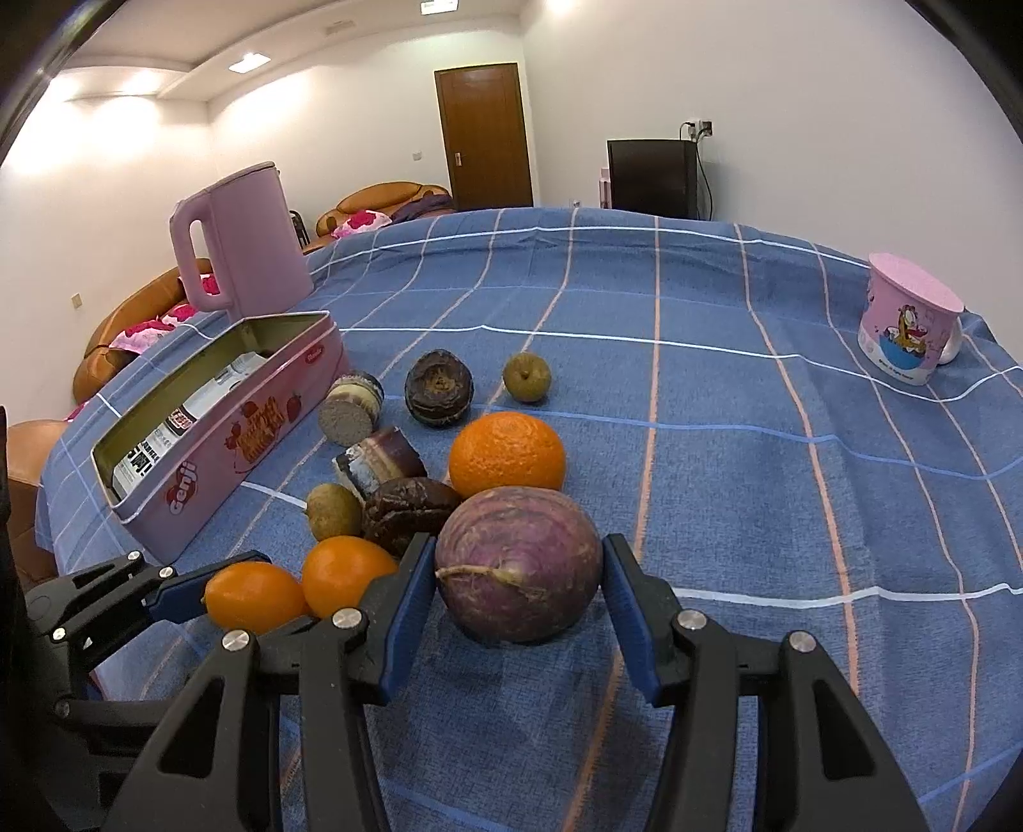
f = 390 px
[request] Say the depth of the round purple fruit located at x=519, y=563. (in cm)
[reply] about 9.3 centimeters
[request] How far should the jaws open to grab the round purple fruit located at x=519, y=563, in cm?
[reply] about 4.7 centimeters
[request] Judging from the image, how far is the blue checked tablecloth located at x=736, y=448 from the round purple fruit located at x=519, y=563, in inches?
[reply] about 5.2 inches
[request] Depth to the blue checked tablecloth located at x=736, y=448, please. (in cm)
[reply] about 16.9 centimeters
